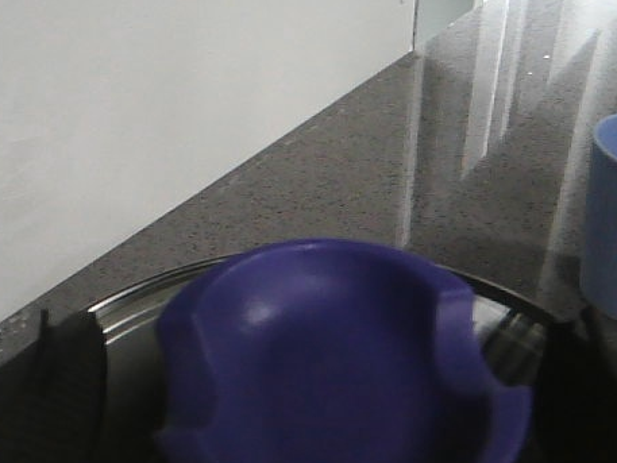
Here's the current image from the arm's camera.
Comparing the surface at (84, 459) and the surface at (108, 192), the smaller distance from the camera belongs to the surface at (84, 459).
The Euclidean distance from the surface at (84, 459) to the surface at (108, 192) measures 13.3 inches.
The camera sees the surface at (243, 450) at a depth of 3.9 inches.
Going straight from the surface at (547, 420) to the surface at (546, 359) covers 0.3 inches.
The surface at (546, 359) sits 4.0 inches from the camera.
